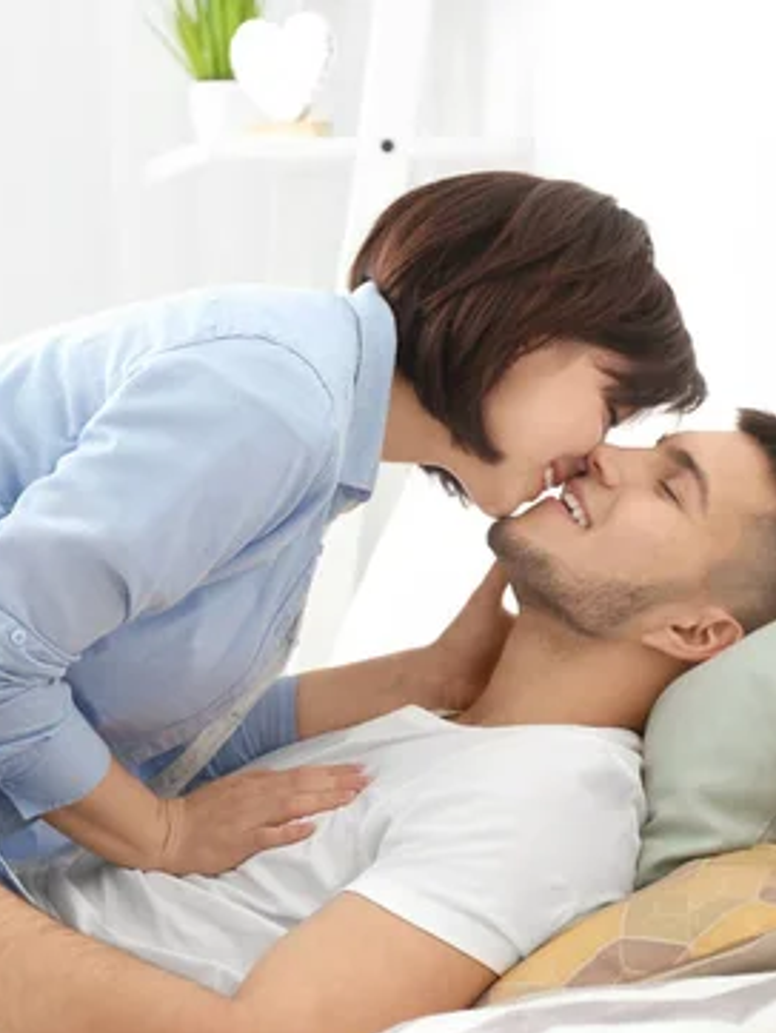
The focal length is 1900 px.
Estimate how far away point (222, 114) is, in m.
2.803
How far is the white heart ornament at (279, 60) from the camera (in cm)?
264.5
